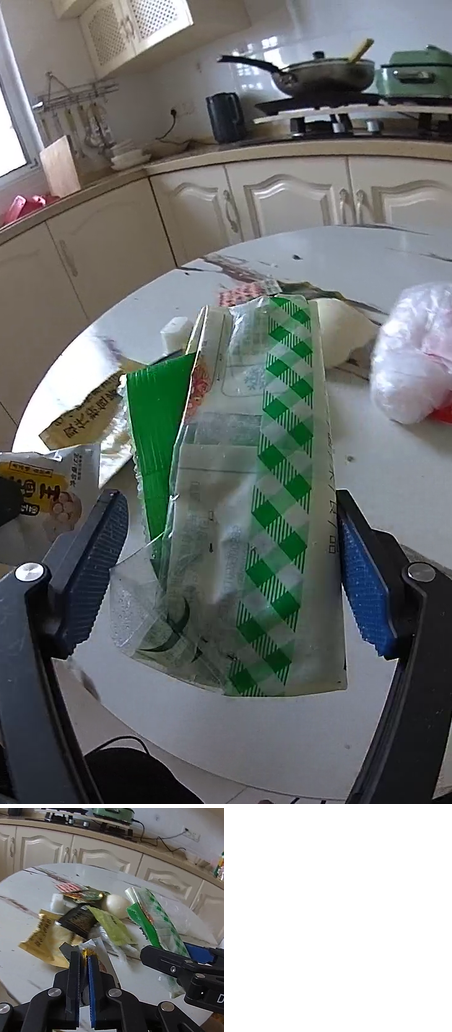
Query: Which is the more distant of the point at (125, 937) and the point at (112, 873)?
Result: the point at (112, 873)
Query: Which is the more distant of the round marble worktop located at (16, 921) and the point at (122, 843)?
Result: the point at (122, 843)
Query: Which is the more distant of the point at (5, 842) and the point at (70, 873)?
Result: the point at (5, 842)
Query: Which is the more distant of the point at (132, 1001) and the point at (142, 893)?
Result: the point at (142, 893)
